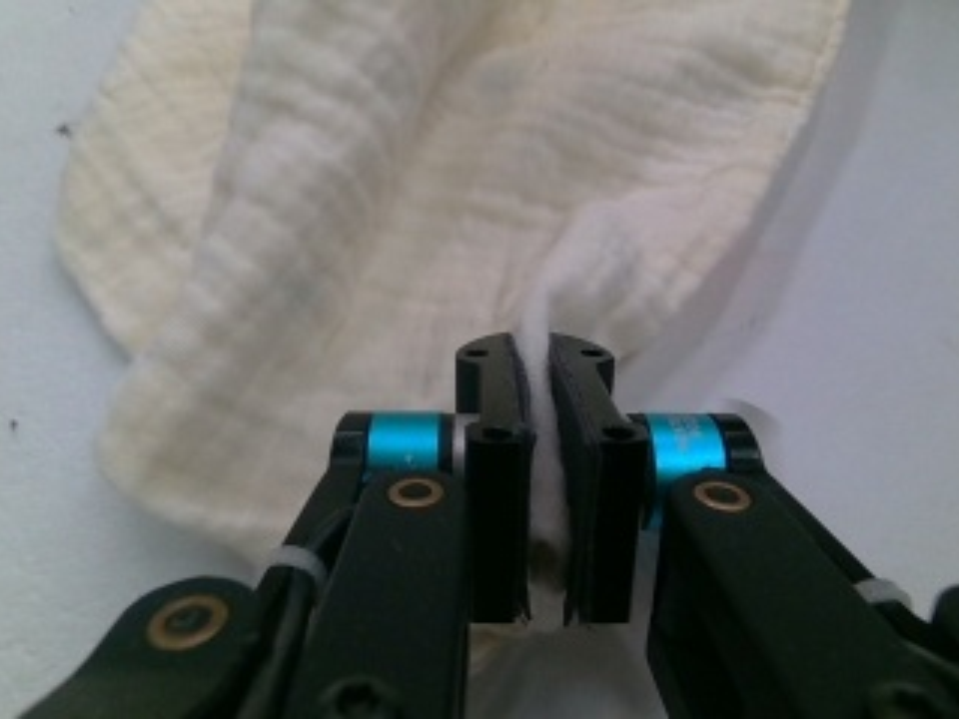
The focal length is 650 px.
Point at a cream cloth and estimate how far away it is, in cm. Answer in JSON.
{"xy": [391, 178], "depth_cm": 14.4}
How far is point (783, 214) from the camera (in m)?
0.162
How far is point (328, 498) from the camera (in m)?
0.076
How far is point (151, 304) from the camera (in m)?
0.131
